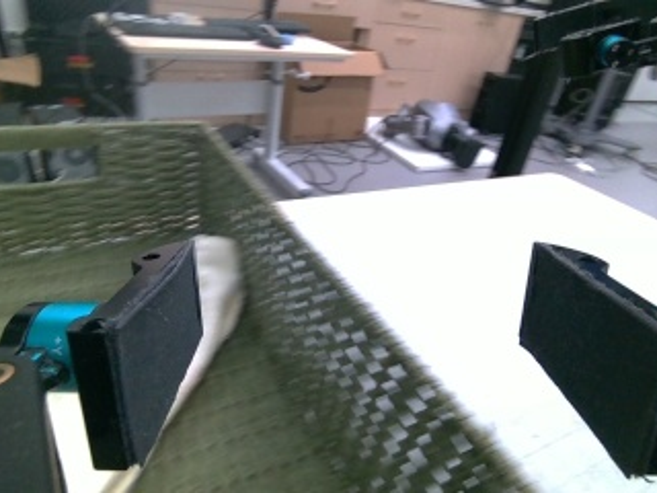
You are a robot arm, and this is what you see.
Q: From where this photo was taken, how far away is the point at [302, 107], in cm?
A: 251.8 centimeters
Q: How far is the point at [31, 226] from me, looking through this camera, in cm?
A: 37.2 centimeters
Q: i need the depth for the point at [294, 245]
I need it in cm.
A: 26.2 centimeters
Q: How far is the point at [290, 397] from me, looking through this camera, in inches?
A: 12.0 inches
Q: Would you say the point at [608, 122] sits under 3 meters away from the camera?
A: no
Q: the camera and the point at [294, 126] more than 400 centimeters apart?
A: no
